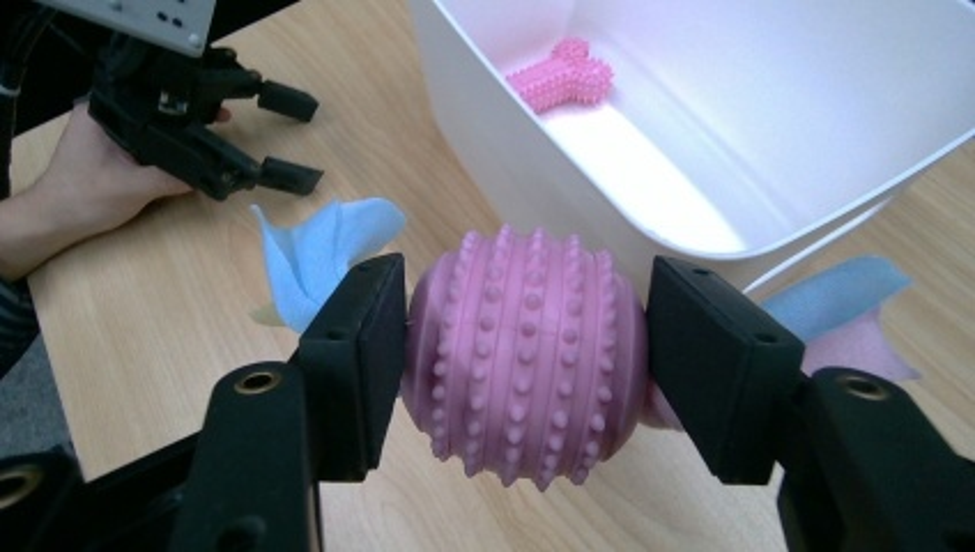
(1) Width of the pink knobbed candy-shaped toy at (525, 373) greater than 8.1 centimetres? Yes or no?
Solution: No.
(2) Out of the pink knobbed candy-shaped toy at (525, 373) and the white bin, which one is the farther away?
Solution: white bin
